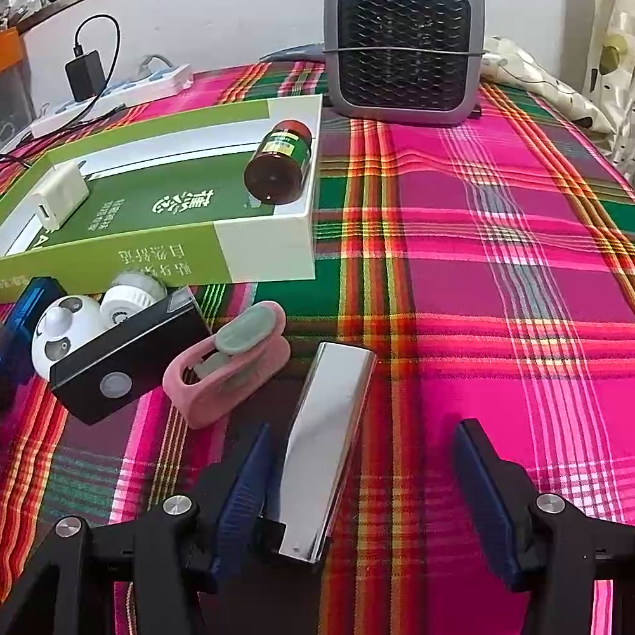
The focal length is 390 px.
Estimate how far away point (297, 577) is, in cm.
9.7
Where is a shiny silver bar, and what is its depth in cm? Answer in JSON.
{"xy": [328, 444], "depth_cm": 11.5}
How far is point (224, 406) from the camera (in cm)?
12.4
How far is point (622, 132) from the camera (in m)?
0.460
